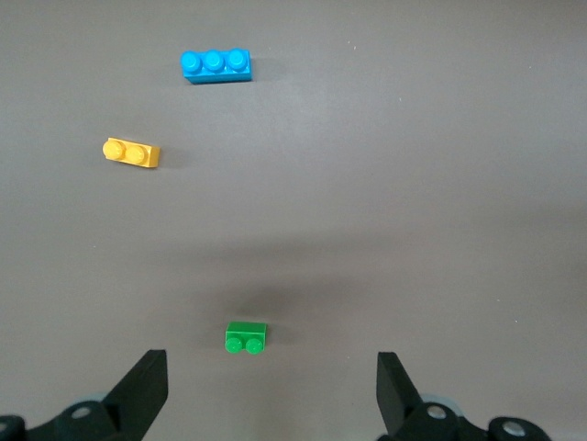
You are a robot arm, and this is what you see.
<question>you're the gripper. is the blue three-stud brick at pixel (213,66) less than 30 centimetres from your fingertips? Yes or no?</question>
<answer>no</answer>
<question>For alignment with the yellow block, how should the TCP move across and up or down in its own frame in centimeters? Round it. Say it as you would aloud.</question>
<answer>left twenty-four centimetres and up fourteen centimetres</answer>
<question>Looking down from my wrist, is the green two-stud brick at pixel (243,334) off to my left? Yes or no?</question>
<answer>yes</answer>
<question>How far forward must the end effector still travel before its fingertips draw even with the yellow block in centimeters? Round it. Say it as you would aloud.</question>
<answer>thirty-five centimetres</answer>
